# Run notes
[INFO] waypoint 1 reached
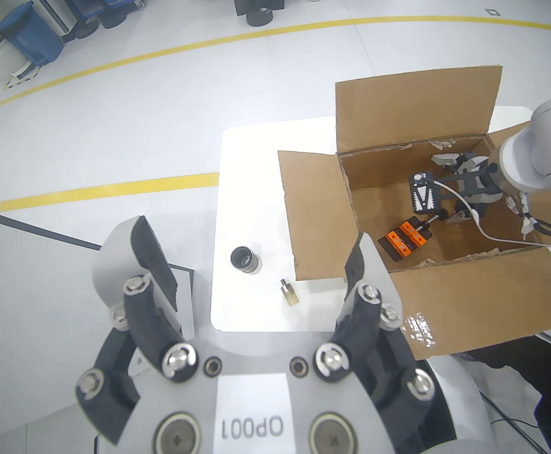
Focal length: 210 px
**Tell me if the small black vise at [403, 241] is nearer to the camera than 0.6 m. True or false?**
true

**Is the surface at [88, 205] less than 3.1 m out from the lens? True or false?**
true

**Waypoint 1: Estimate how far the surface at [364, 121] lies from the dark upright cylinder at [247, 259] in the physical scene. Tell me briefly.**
0.35 m or so.

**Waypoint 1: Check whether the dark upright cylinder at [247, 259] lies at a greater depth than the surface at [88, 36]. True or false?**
false

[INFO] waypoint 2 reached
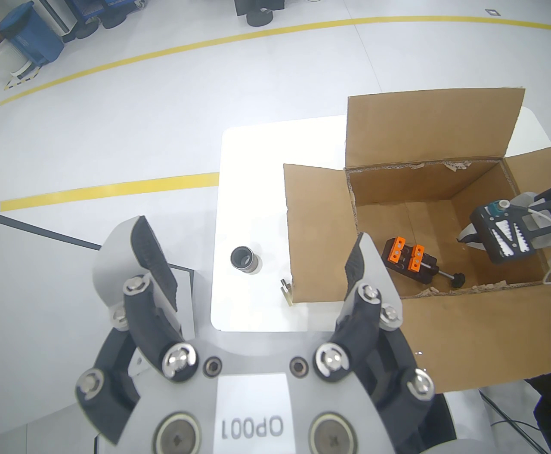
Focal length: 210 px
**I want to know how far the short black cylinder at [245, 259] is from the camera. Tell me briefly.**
Approximately 0.45 m.

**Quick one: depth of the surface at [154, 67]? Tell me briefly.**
Looks like 1.81 m.

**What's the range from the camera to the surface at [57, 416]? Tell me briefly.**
Roughly 0.34 m from the viewpoint.

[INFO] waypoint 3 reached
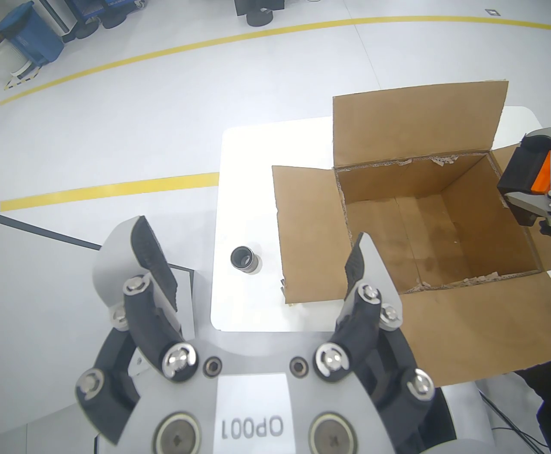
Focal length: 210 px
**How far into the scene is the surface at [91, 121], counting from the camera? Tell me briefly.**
The camera is 1.65 m from the surface at [91, 121].

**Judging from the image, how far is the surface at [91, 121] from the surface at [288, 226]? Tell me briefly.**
They're about 2.16 m apart.

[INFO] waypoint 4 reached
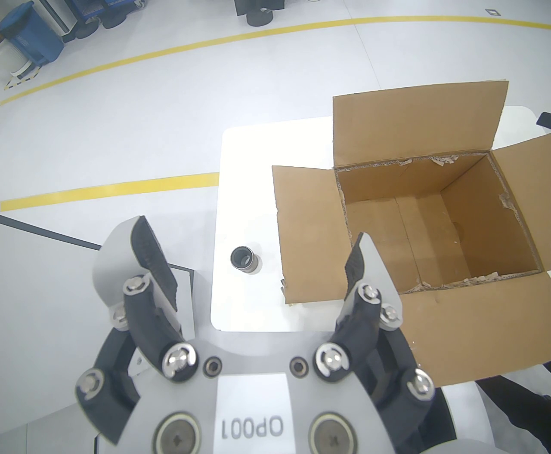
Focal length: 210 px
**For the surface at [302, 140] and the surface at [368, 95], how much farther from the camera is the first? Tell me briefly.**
Around 0.29 m, I think.

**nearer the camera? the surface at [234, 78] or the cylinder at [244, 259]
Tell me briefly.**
The nearer one is the cylinder at [244, 259].

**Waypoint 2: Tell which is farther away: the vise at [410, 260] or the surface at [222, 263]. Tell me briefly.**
The surface at [222, 263] lies farther out.

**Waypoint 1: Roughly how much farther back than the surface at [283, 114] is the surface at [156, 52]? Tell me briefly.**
My estimate is 0.44 m.

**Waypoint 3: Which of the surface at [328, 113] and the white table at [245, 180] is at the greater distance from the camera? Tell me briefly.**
I think the surface at [328, 113].

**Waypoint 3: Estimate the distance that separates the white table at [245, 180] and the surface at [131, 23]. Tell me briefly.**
Best guess: 3.10 m.

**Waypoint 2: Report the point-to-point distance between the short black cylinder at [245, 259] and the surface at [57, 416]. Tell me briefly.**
I'd say 0.47 m.

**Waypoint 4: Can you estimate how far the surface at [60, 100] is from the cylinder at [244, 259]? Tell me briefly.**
It's about 2.70 m.

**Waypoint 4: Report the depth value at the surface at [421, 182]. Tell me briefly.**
Around 0.45 m.

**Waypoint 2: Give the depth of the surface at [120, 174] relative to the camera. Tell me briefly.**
Roughly 1.42 m from the viewpoint.

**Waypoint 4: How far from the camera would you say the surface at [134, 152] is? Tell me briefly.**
Close to 1.48 m.

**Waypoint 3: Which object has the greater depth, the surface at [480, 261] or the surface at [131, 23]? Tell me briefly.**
The farther one is the surface at [131, 23].

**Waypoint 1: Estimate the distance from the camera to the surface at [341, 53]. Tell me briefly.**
Looks like 1.59 m.

